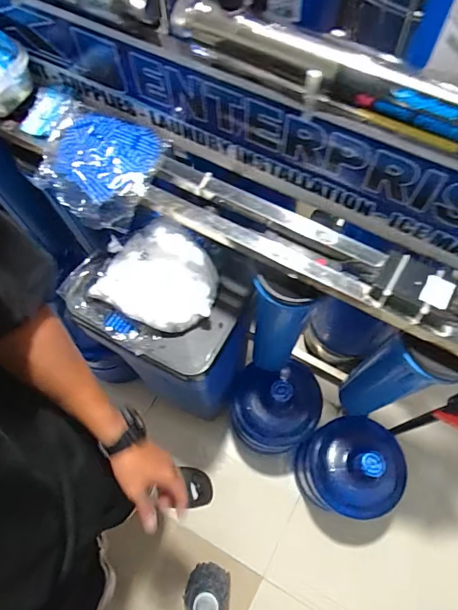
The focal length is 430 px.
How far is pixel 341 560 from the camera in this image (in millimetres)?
1323

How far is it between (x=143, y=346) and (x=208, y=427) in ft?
2.440

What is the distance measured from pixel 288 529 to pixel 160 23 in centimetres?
138.4

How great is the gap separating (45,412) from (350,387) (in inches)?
27.89

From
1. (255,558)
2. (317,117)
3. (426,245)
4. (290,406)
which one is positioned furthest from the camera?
(255,558)

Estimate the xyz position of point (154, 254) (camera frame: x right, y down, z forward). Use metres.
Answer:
(-0.134, -0.091, 0.778)

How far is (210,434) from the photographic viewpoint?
4.772 ft

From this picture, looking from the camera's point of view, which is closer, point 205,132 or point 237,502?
point 205,132

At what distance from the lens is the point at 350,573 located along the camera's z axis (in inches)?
51.30

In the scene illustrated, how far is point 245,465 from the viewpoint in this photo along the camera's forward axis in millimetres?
1440

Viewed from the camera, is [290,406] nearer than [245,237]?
No

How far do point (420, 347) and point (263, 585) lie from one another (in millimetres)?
1081

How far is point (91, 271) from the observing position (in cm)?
84.9

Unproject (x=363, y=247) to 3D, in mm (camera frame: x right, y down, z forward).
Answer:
(188, -80, 603)

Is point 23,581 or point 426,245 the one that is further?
point 426,245

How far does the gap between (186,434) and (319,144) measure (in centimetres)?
113.5

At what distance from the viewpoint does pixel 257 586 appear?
1.312 meters

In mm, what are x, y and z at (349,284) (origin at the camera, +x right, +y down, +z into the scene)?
(164, -28, 586)

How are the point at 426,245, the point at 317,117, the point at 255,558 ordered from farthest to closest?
the point at 255,558 > the point at 426,245 > the point at 317,117

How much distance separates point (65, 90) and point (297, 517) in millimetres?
1328

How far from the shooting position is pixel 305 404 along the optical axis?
118.0 centimetres

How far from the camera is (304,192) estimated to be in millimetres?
644

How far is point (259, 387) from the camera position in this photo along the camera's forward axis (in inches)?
45.01
